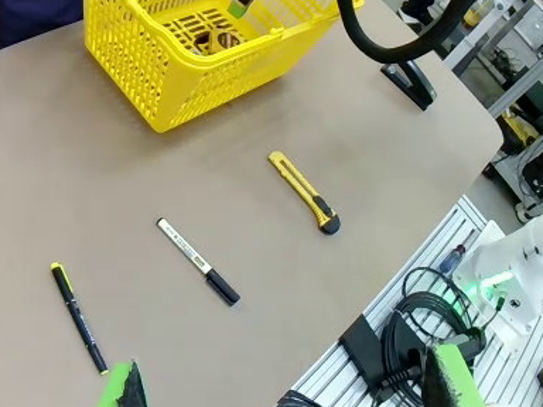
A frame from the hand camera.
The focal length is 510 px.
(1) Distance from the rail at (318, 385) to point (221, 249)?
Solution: That's roughly 29.7cm.
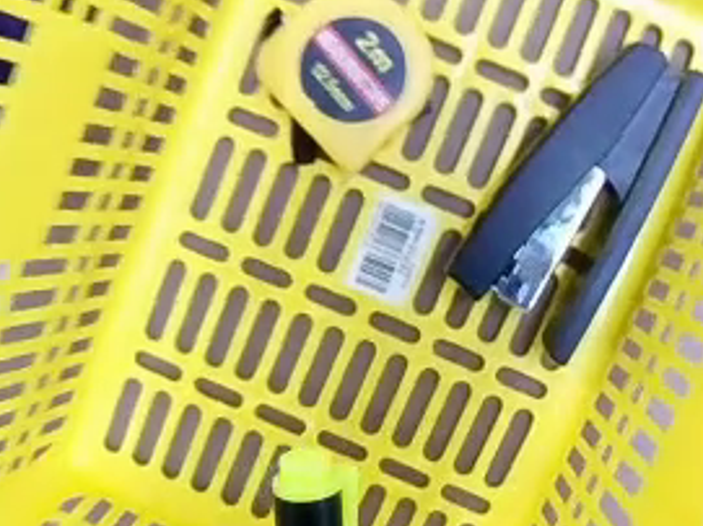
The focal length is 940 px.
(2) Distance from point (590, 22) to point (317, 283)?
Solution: That's roughly 15.2cm.
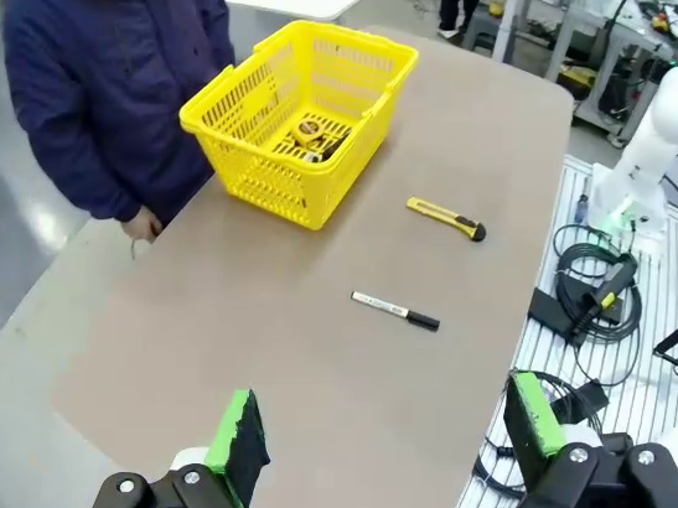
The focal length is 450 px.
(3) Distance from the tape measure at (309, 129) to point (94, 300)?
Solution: That's roughly 128.7cm.
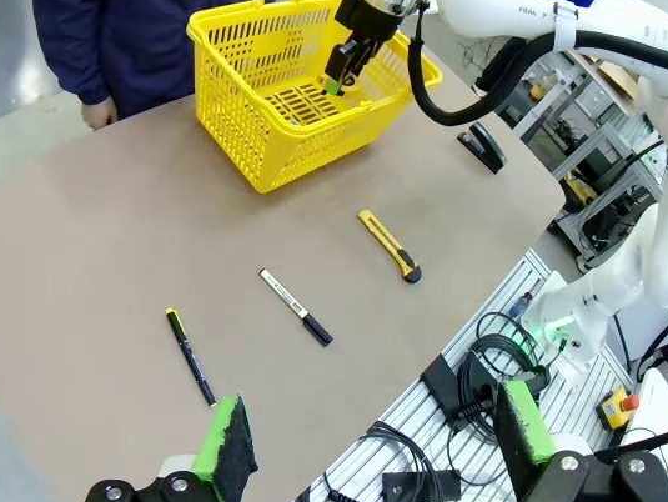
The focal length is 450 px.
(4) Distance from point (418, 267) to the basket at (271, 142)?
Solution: That's roughly 31.2cm.
